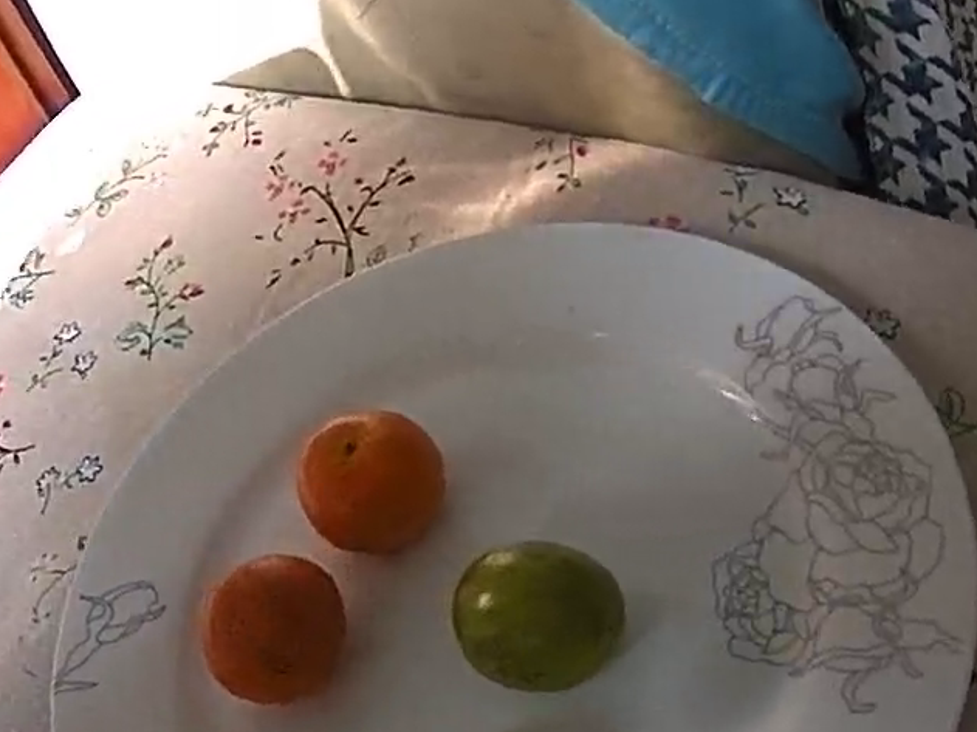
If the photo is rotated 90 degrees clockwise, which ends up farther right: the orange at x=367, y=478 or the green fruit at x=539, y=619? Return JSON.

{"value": "the orange"}

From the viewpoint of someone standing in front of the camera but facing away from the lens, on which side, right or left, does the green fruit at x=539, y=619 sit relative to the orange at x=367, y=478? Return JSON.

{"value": "right"}

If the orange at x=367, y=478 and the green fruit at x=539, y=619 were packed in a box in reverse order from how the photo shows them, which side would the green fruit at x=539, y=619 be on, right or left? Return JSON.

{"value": "left"}

